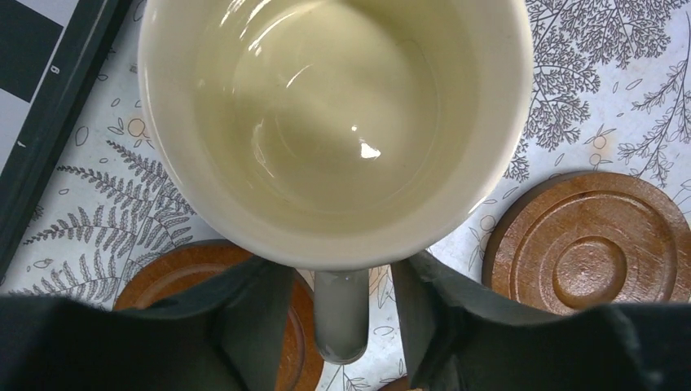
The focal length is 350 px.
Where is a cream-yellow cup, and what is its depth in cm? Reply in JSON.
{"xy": [334, 122], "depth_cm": 10.3}
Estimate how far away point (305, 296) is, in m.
0.179
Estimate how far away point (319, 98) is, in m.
0.102
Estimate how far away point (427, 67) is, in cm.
9.8
